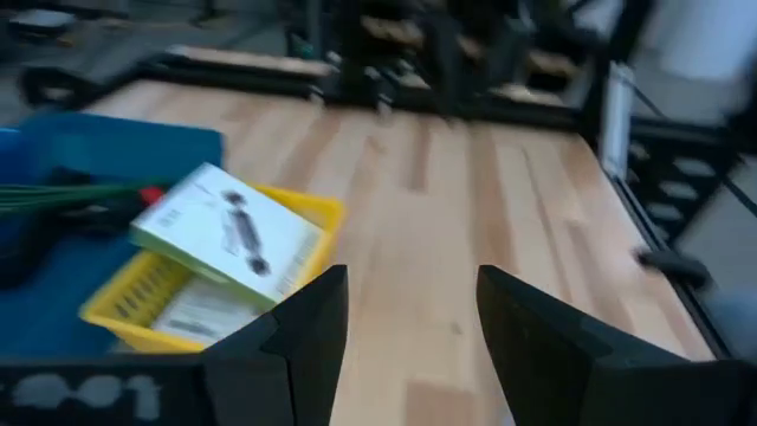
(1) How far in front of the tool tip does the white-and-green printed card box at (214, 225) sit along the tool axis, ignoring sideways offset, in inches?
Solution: 6.1 in
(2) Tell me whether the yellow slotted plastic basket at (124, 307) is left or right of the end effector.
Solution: Left
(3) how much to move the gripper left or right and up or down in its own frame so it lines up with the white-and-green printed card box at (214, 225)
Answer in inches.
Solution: 5.1 in left / 1.7 in down
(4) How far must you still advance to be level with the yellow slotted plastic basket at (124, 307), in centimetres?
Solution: 10.3 cm
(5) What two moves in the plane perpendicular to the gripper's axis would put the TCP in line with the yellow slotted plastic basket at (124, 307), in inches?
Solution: 6.6 in left / 3.0 in down
